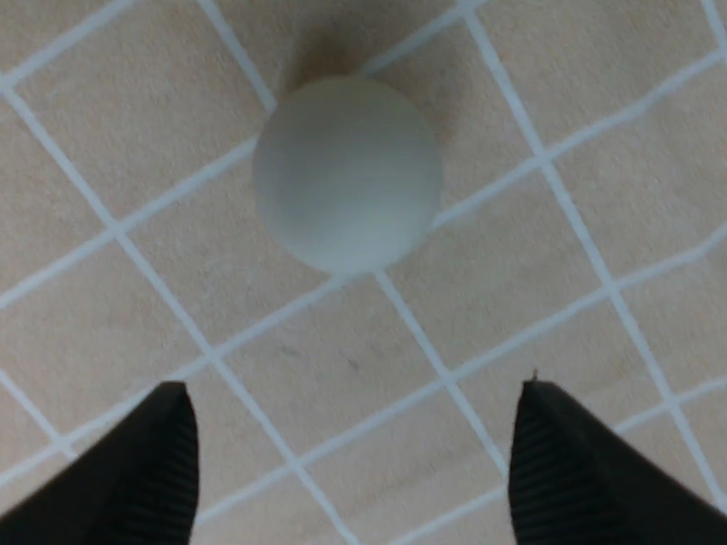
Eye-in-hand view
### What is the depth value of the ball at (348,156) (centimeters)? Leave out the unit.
14.4

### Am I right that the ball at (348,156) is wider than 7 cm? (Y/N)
N

